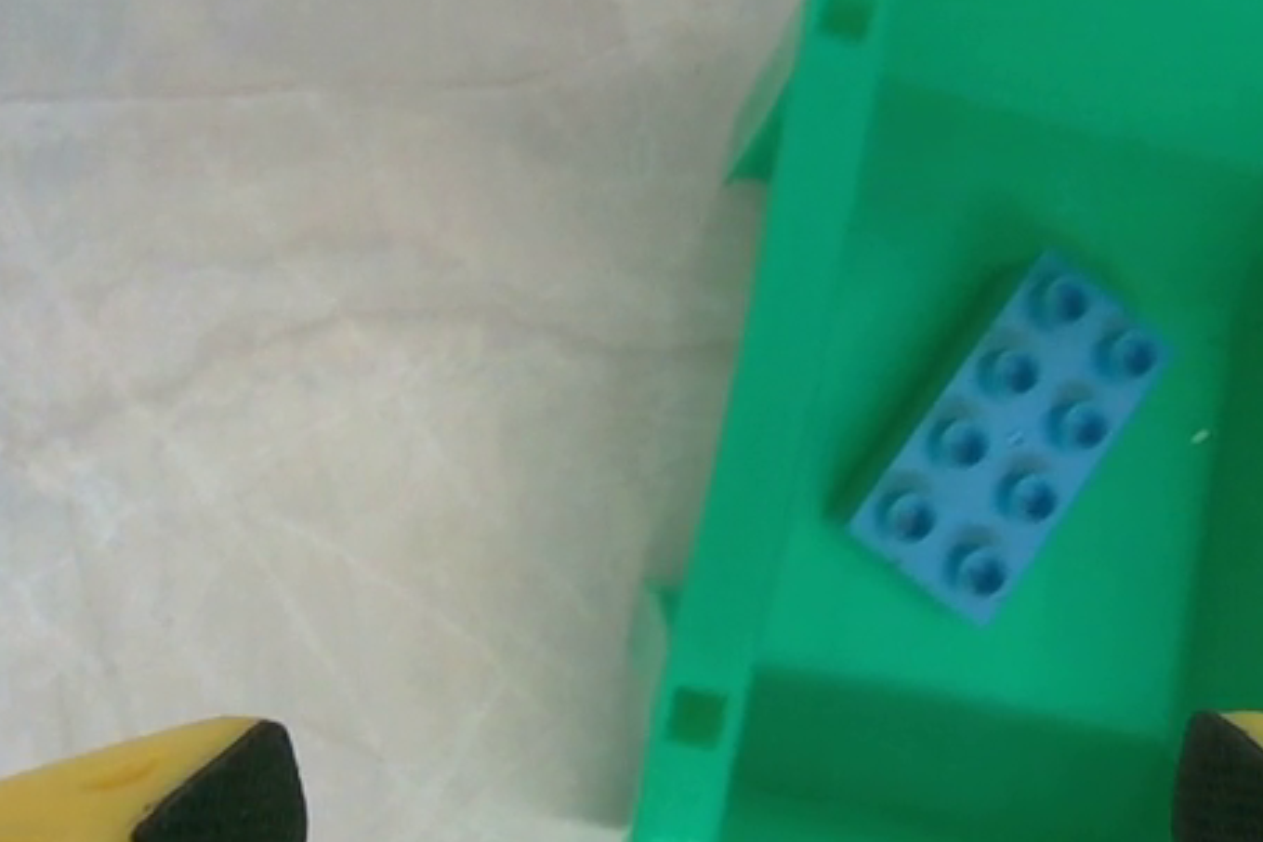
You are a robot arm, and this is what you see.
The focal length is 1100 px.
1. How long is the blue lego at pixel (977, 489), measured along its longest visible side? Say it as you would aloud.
six centimetres
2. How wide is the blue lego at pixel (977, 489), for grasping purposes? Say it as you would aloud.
three centimetres
